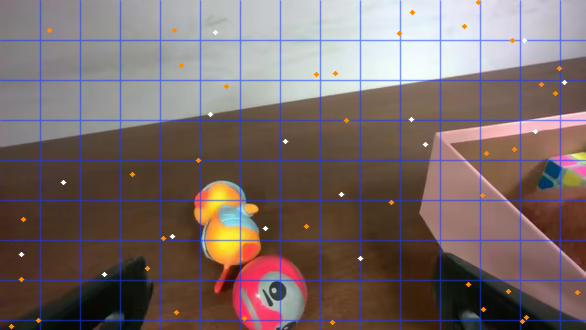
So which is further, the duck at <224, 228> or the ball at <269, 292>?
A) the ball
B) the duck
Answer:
B
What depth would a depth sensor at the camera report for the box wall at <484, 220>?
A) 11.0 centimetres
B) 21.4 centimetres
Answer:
B
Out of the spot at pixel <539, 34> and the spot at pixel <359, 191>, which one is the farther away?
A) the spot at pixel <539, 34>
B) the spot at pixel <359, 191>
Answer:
A
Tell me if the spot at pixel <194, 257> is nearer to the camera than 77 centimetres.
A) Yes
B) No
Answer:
A
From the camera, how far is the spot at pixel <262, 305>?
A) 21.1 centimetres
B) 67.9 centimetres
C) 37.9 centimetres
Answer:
A
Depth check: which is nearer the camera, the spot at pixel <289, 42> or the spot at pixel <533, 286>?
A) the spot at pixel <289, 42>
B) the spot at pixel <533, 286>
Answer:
B
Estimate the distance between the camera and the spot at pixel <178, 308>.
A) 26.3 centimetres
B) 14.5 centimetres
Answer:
A
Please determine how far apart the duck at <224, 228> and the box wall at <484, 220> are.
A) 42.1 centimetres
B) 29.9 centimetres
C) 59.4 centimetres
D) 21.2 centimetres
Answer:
D
